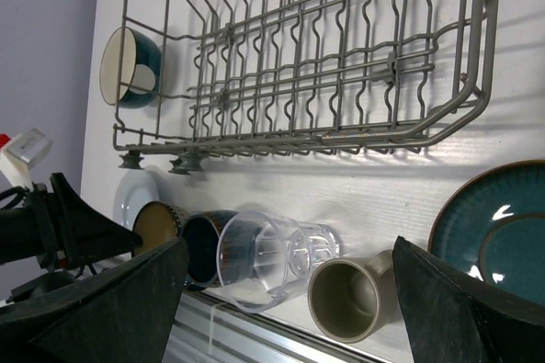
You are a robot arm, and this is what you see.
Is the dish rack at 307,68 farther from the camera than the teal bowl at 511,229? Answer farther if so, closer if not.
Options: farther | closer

farther

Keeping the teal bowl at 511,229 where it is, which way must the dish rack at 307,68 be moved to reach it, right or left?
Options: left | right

right

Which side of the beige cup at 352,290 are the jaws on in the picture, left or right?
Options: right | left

left

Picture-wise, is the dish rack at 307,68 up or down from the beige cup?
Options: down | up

up

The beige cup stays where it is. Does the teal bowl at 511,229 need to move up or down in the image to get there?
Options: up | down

down

